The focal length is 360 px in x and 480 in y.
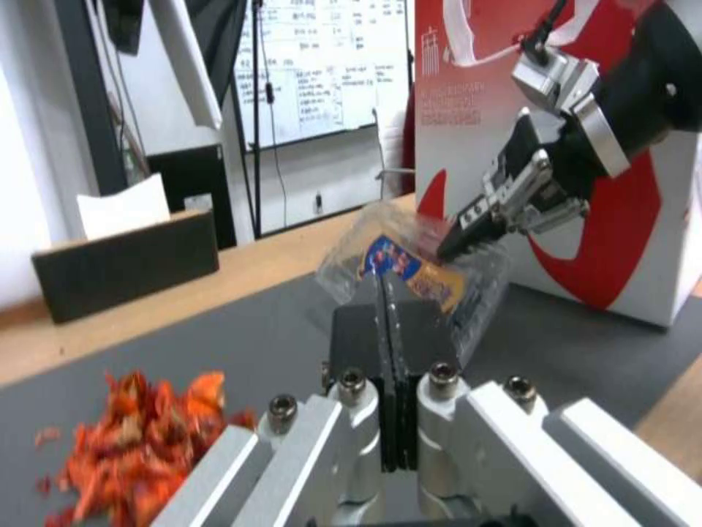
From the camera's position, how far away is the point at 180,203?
236.2 centimetres

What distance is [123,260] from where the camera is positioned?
502 millimetres

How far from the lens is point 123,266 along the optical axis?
1.653ft

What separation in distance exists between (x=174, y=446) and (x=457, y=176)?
1.186 feet

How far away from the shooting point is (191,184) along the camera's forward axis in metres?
2.37

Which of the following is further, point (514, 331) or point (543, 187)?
point (514, 331)

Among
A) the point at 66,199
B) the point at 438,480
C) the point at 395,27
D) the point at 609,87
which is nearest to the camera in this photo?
the point at 438,480

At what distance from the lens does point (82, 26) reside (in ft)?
2.01

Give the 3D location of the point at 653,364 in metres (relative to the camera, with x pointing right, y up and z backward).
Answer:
(0.227, -0.055, -0.265)

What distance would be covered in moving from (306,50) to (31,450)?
2.46 m

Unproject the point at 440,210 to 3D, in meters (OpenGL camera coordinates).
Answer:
(0.117, 0.056, -0.469)

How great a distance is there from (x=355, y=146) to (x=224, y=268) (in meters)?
2.50

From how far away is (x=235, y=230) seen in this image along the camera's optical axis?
257.7cm

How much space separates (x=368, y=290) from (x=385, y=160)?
1.95 m

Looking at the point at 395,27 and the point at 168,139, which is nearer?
the point at 168,139

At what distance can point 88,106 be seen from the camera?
642 mm

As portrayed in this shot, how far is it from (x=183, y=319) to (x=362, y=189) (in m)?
2.74

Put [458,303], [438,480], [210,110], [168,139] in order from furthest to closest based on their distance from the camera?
1. [168,139]
2. [210,110]
3. [458,303]
4. [438,480]

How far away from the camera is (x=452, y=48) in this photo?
40.0 centimetres

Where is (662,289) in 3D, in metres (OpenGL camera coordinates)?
(0.262, -0.014, -0.298)

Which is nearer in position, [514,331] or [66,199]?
[514,331]

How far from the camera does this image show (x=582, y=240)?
33.7cm

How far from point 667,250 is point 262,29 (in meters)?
2.41
